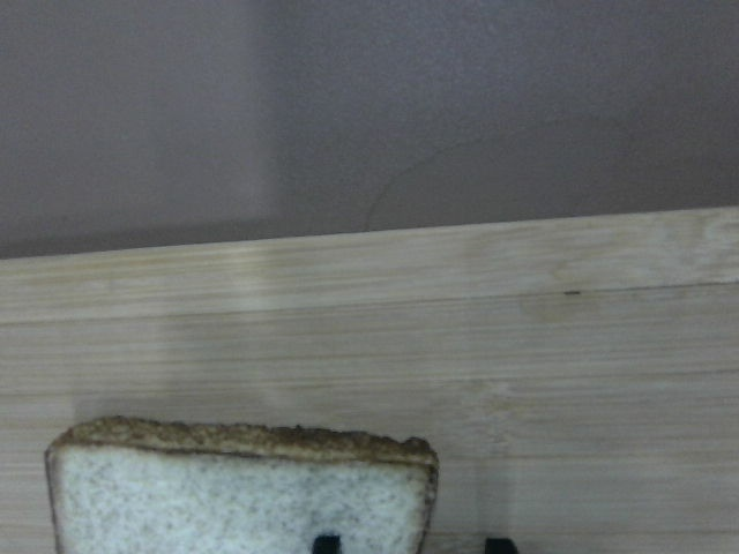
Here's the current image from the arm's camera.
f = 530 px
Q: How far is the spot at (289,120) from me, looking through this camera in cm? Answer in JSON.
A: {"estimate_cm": 16.3}
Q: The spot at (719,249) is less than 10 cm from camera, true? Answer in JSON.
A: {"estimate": false}
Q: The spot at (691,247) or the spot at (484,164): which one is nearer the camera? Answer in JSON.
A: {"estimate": "spot at (691,247)"}
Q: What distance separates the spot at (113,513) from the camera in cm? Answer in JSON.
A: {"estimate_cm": 15.1}
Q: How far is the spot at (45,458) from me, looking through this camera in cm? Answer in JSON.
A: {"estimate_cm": 15.3}
